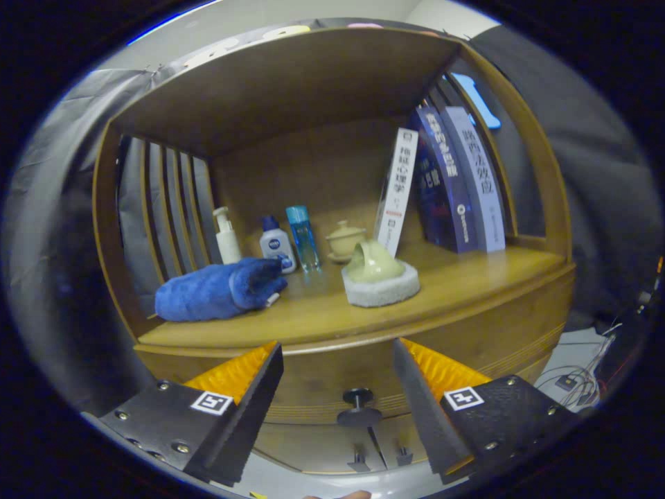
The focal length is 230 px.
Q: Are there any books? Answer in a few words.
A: Yes, on the right
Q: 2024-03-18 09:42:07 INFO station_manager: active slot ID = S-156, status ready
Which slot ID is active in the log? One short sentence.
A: The active slot ID is S-156.
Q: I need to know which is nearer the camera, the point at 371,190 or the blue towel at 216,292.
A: the blue towel at 216,292
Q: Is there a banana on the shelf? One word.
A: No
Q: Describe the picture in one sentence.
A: A two-jawed gripper faces a wooden shelf holding a rolled blue cloth, several bottles, a lidded cup, a scrubbing brush-like item with a pale green handle, and some upright books.
